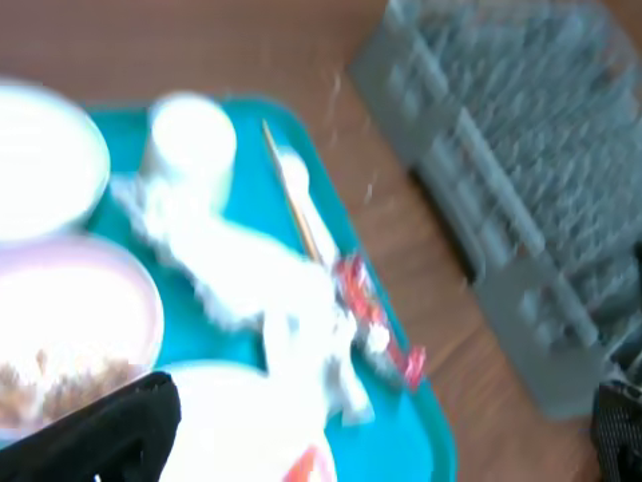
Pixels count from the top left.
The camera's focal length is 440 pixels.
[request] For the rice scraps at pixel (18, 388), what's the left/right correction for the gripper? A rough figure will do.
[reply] Left 213 mm.
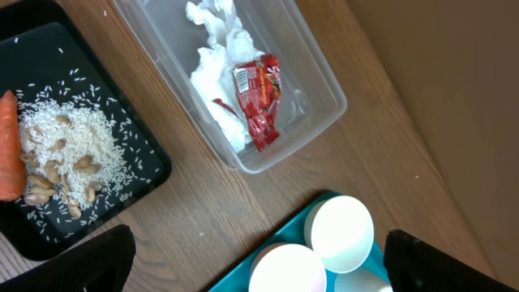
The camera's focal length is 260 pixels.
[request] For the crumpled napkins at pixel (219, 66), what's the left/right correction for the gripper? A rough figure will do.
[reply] Left 58 mm.
